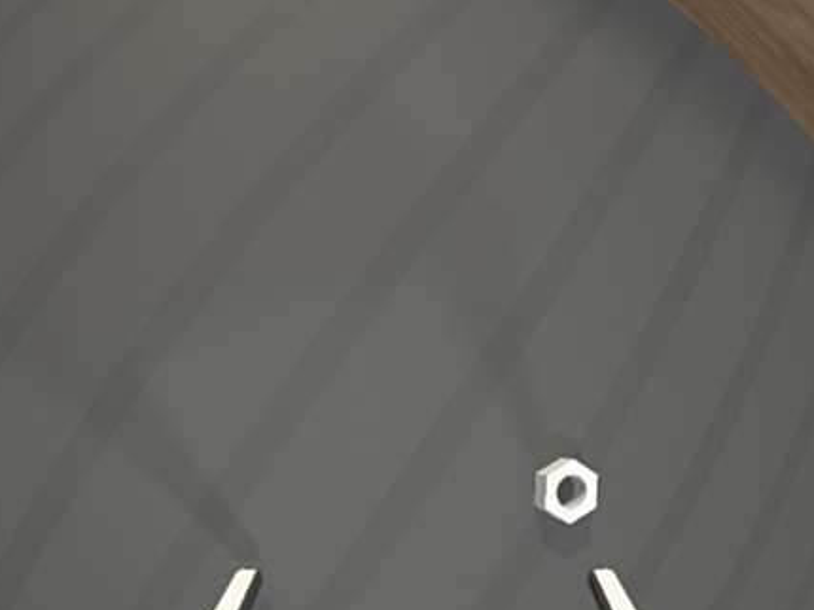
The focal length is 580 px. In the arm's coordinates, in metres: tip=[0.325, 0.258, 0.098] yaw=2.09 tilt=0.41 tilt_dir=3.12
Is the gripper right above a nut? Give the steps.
Nut: at (580, 489)
Going straight down, the gripper lands at: (413, 567)
Error right in the image ~ 0.050 m
Error up in the image ~ 0.021 m
Image right, in the arm's axes = (cos(yaw), sin(yaw)) = (cos(2.09), sin(2.09)) = (-0.496, 0.868)
Image up, in the arm's axes = (-sin(yaw), cos(yaw)) = (-0.868, -0.496)
Move = error right * image right + error up * image up = 0.050 * (-0.496, 0.868) + 0.021 * (-0.868, -0.496) = (-0.043, 0.033) m
New position = tip + move = (0.325, 0.258) + (-0.043, 0.033) = (0.282, 0.291) m
Distance to move = sqrt((-0.043)**2 + 0.033**2) = 0.054 m
Lined up (within 0.02 m)? 0.054 >= 0.02, so no
